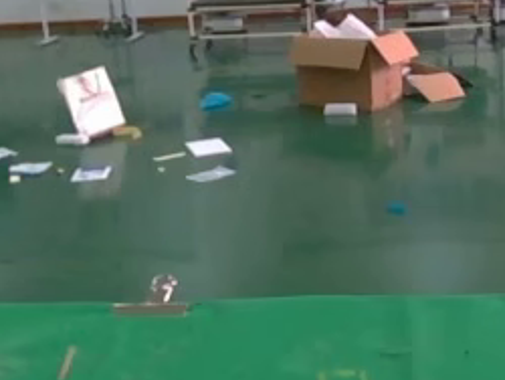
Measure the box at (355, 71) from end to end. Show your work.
Physical span ≈ 58.7 cm
Opposite edges: (296, 73), (401, 71)
Span in the image = √((401 - 296)² + (73 - 71)²) = 105 px
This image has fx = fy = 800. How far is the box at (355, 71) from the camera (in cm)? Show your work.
Distance = focal length · physical span / span in the image = 800 · 58.7 / 105 = 447.2 cm
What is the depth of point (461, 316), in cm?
72.7
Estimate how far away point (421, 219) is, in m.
3.156
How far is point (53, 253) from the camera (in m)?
2.866
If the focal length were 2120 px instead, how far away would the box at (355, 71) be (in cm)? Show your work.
Distance = focal length · physical span / span in the image = 2120 · 58.7 / 105 = 1185.2 cm
